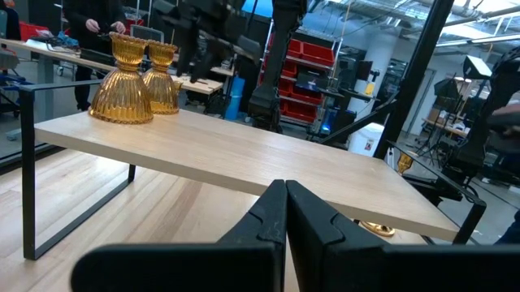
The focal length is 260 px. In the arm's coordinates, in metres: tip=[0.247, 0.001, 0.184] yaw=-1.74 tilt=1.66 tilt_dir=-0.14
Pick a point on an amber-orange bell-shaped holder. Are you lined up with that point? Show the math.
Amber-orange bell-shaped holder: pixel (119, 106)
Spot straight below the gripper: below the image
Gap right in the image ~ -0.167 m
Gap up in the image ~ 0.186 m
Image right, in the arm's axes = (cos(yaw), sin(yaw)) = (cos(-1.74), sin(-1.74)) = (-0.168, -0.986)
Image up, in the arm's axes = (-sin(yaw), cos(yaw)) = (0.986, -0.168)
Move = gap right * image right + gap up * image up = -0.167 * (-0.168, -0.986) + 0.186 * (0.986, -0.168) = (0.211, 0.133) m
Target = tip + move = (0.247, 0.001) + (0.211, 0.133) = (0.458, 0.134) m
Length of the move = sqrt(0.211**2 + 0.133**2) = 0.249 m
Lined up (within 0.02 m)? 0.249 >= 0.02, so no
